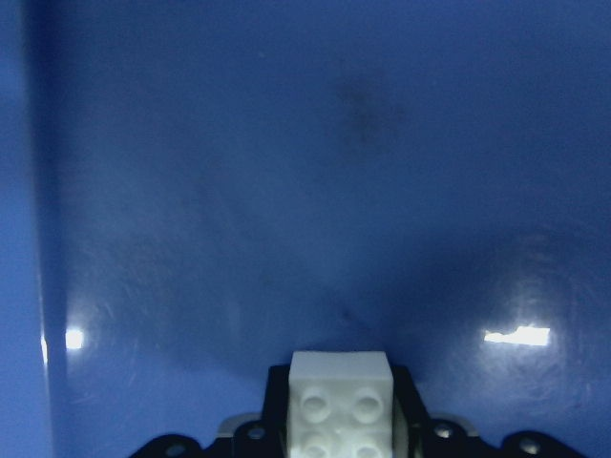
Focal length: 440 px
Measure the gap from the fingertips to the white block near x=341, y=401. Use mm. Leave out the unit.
30
